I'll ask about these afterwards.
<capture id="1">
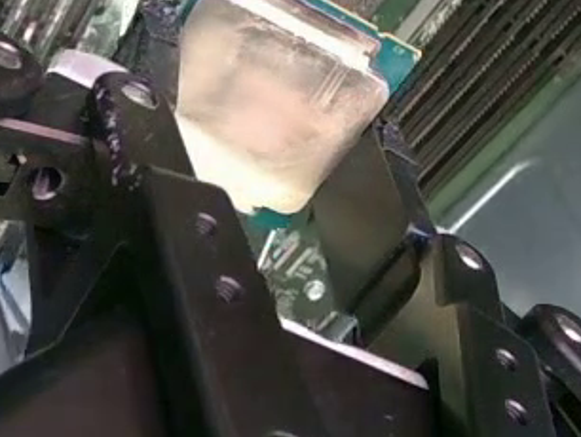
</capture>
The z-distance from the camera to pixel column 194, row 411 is 7 cm.
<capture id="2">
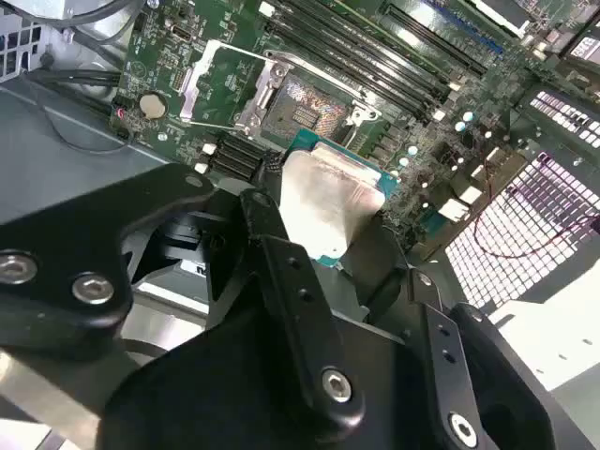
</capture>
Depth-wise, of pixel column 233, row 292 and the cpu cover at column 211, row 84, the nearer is pixel column 233, row 292.
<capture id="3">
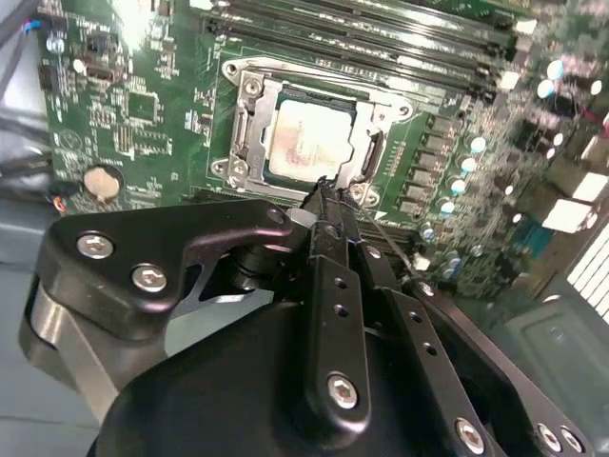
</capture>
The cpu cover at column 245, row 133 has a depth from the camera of 20 cm.
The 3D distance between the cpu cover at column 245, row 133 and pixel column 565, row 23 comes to 17 cm.
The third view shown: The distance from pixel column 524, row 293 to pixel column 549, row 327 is 4 cm.
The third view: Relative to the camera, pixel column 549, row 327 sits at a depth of 21 cm.
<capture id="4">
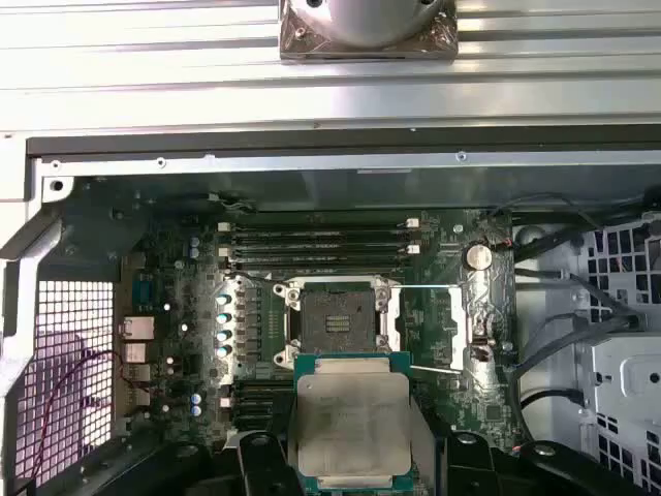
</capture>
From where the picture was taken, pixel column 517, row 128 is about 19 cm away.
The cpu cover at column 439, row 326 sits 33 cm from the camera.
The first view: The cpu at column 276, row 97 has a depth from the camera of 15 cm.
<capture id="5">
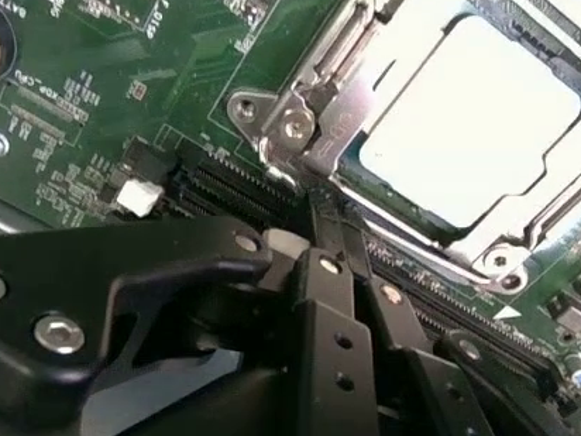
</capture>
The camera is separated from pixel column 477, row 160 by 14 cm.
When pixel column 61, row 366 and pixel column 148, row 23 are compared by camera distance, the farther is pixel column 148, row 23.
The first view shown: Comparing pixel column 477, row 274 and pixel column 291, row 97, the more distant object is pixel column 291, row 97.
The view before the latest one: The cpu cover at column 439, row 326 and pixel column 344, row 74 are 24 cm apart.
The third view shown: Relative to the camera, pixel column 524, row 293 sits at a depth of 24 cm.
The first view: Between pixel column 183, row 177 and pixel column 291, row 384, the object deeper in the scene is pixel column 183, row 177.
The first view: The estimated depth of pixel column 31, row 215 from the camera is 10 cm.
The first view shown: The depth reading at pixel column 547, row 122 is 24 cm.
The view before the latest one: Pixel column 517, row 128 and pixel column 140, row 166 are 17 cm apart.
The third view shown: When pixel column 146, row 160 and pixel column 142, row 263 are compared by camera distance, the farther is pixel column 146, row 160.
